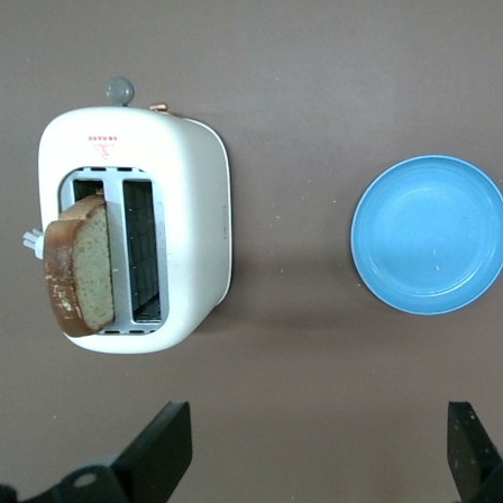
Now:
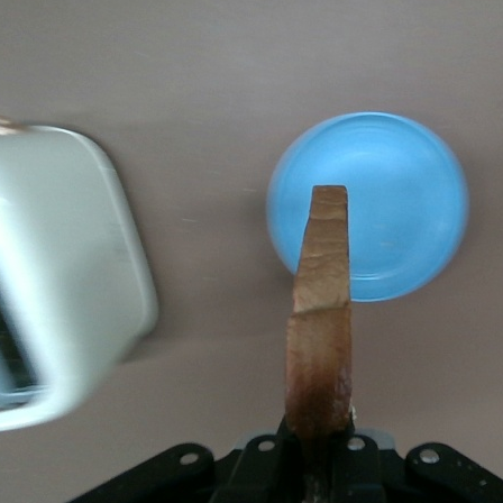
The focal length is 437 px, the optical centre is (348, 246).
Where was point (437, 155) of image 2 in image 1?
[494, 201]
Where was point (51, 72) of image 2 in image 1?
[202, 79]
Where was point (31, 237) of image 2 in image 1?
[191, 196]
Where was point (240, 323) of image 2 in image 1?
[299, 316]
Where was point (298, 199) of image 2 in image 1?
[374, 216]
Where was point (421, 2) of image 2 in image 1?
[500, 82]
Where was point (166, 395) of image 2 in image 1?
[216, 371]
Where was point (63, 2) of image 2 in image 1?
[228, 31]
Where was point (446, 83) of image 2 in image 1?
out of view
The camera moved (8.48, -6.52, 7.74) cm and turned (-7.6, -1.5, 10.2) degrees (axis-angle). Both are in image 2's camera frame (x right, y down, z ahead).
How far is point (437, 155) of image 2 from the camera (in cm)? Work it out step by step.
Same point in image 1: (494, 201)
Lens distortion: small
Without the rotation = (494, 201) rotated by (7.6, 1.5, -10.2) degrees = (495, 113)
Shift in x = 495 − 437 = 58 px
Pixels from centre = 495 − 348 = 147 px
Depth = (focal length × move right − pixels from centre × move ahead) ÷ shift = (437 × 8.48 − 147 × 7.74) ÷ 58 = (3705.76 − 1137.78) ÷ 58 = 2567.98 ÷ 58 = 44.3 cm
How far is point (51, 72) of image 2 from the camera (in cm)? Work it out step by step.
Same point in image 1: (202, 79)
Lens distortion: small
Without the rotation = (202, 79) rotated by (7.6, 1.5, -10.2) degrees = (173, 41)
Shift in x = 173 − 51 = 122 px
Pixels from centre = 173 − 348 = -175 px
Depth = (focal length × move right − pixels from centre × move ahead) ÷ shift = (437 × 8.48 − (-175) × 7.74) ÷ 122 = (3705.76 − (-1354.5)) ÷ 122 = 5060.26 ÷ 122 = 41.5 cm
